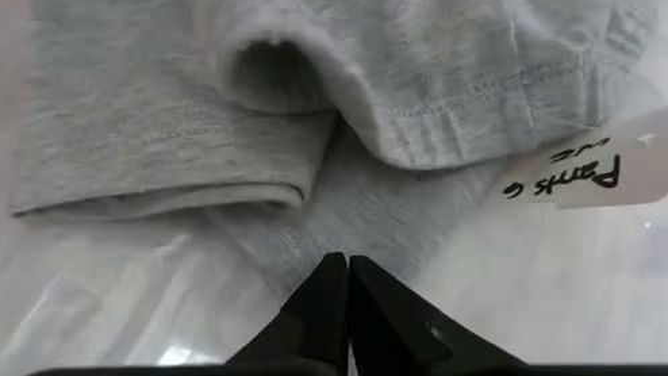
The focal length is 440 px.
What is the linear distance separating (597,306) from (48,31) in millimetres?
197

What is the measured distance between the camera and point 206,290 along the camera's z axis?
0.118 metres

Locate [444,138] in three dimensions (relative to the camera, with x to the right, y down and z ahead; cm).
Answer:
(3.3, -1.5, 13.6)

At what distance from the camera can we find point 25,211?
0.116 m

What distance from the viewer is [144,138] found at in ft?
0.397

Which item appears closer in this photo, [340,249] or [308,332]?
[308,332]

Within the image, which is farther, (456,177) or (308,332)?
(456,177)

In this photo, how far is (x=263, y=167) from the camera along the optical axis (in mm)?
118

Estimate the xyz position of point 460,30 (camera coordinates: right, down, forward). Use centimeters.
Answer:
(3.9, -4.9, 13.9)

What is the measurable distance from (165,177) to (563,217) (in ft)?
0.429

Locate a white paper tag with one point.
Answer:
[601, 169]

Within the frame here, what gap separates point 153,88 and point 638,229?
16.8 centimetres

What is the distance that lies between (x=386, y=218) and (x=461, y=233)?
29mm

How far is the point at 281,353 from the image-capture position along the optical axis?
60mm

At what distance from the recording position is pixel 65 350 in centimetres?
10.5

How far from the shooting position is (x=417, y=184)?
0.138 meters

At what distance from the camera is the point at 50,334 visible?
0.106 meters
